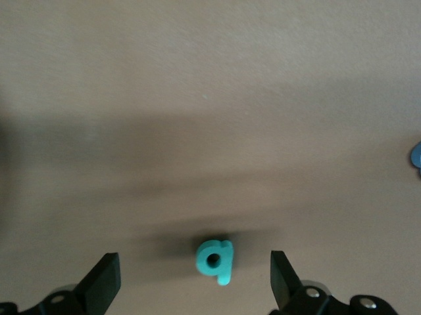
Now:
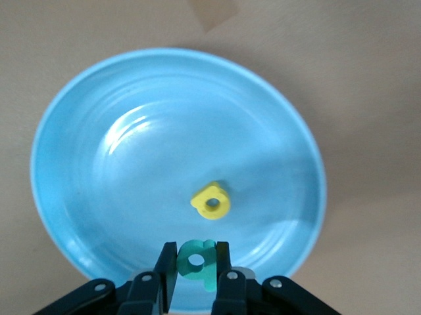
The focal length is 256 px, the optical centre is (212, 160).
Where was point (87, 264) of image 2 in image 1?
out of view
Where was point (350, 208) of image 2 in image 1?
[32, 217]
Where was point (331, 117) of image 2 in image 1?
[2, 97]
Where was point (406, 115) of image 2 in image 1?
[90, 119]
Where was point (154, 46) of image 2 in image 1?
out of view
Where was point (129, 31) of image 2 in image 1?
out of view
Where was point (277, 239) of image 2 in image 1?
out of view
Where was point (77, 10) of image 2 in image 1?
out of view
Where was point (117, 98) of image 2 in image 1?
out of view
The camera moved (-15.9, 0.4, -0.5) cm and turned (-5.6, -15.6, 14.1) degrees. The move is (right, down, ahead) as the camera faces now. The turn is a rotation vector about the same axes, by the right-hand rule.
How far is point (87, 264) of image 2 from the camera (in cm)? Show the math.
In image 1: out of view, so can't triangulate
Depth ~ 20.1 cm
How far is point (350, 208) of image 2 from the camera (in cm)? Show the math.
In image 1: (32, 217)
Lens distortion: small
With the camera's turn undone = (32, 217) rotated by (5.6, 15.6, -14.1) degrees = (136, 214)
Parallax in x = 136 - 350 = -214 px
Pixels from centre = 136 - 212 = -76 px
Depth = (focal length * move right - pixels from centre * move ahead) / parallax = (256 * (-15.9) - (-76) * (-0.5)) / (-214) = (-4070.4 - 38) / (-214) = -4108.4 / (-214) = 19.2 cm
